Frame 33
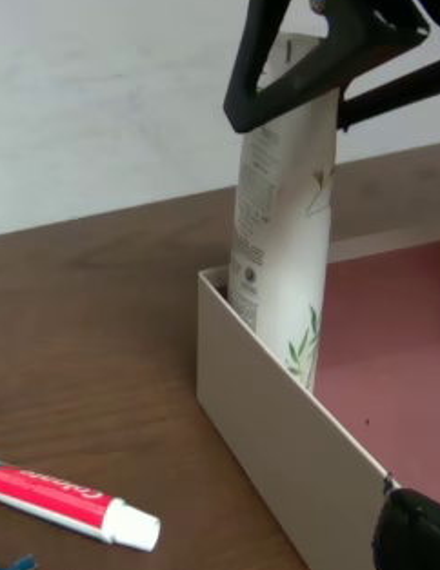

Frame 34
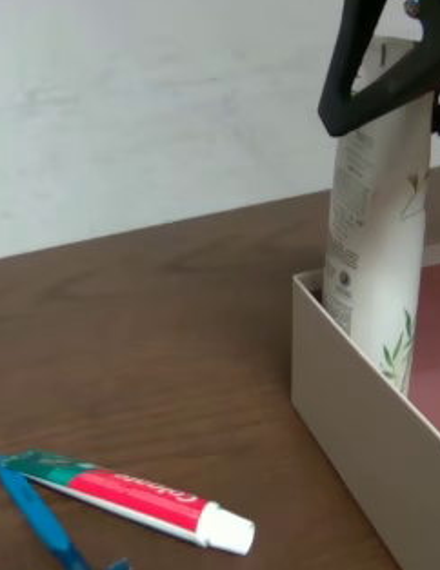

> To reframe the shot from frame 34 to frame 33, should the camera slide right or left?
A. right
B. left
A. right
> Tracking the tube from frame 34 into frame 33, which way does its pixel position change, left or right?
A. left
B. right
A. left
